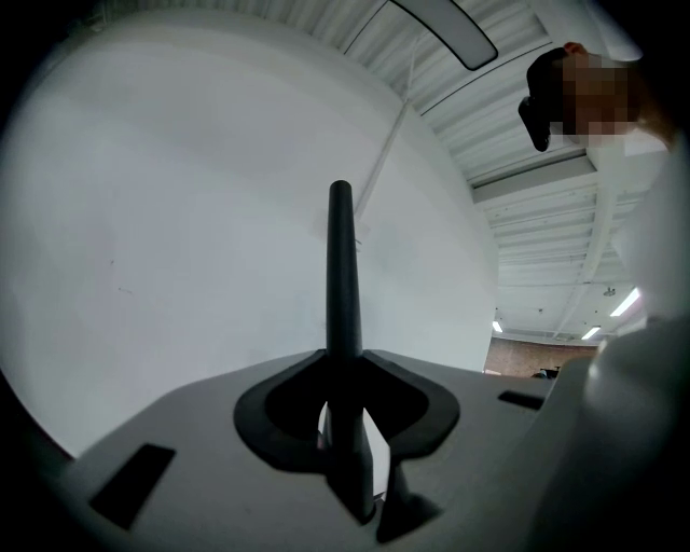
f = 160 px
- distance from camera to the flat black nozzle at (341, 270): 101 mm
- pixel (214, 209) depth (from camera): 307 mm
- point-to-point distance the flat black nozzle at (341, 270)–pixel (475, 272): 1479 mm
